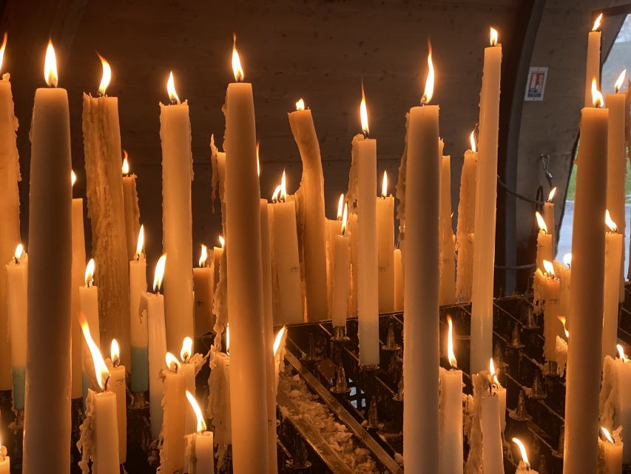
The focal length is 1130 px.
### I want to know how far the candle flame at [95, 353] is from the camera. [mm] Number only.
874

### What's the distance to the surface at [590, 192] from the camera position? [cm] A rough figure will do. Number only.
85

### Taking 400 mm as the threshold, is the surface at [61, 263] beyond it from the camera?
yes

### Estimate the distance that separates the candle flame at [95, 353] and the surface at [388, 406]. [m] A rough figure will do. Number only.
0.33

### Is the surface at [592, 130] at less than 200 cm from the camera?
yes

